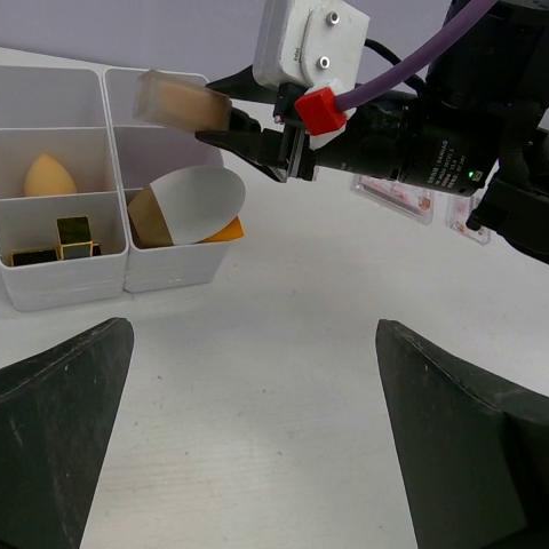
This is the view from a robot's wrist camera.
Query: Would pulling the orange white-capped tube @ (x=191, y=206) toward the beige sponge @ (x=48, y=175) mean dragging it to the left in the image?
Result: yes
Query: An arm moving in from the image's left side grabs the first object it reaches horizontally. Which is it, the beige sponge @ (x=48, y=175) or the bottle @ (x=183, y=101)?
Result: the beige sponge
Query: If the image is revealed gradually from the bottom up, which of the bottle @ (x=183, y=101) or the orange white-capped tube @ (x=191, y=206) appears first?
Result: the orange white-capped tube
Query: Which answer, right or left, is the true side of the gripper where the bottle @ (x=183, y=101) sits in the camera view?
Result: left
